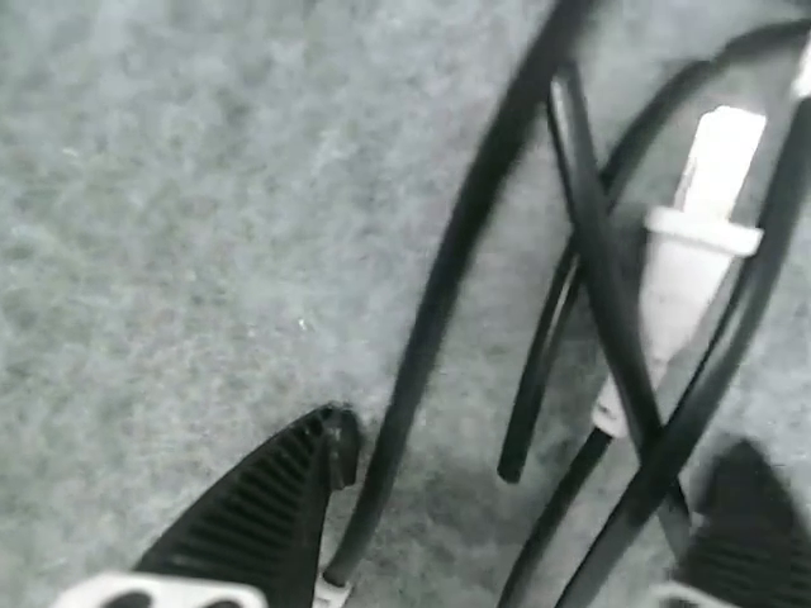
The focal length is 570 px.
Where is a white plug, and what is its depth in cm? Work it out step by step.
Location: (693, 246)
Edge pixels: (643, 338), (765, 119)
Apparent span = √((765 - 643)² + (338 - 119)²) = 251 px
Physical span ≈ 4.2 cm
Distance from the camera = focal length · physical span / apparent span = 570 · 4.2 / 251 = 9.5 cm
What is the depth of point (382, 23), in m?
0.081
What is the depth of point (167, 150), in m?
0.085
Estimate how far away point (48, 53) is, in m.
0.078
